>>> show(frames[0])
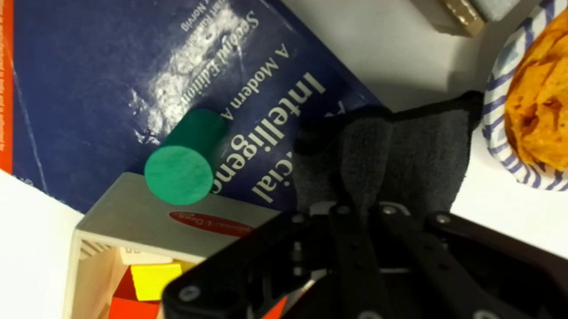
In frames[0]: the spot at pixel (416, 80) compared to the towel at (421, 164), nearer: The towel at (421, 164).
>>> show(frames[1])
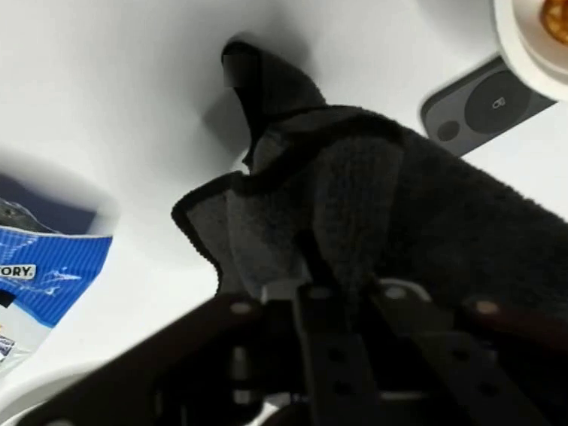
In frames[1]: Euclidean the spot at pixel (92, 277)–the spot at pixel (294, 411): 23.9 cm.
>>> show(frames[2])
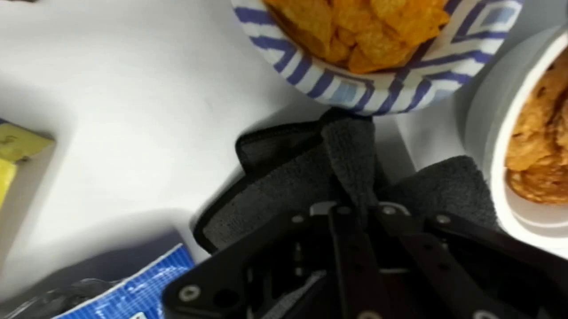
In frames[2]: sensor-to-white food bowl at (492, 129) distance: 16.6 cm.
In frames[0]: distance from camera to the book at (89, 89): 18.5 cm.
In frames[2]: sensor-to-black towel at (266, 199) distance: 18.4 cm.
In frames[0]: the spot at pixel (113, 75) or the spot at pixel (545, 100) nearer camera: The spot at pixel (113, 75).
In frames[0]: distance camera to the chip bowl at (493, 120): 21.2 cm.
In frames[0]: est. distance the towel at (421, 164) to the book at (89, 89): 18.6 cm.
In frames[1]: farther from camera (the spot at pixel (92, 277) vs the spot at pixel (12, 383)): The spot at pixel (12, 383).
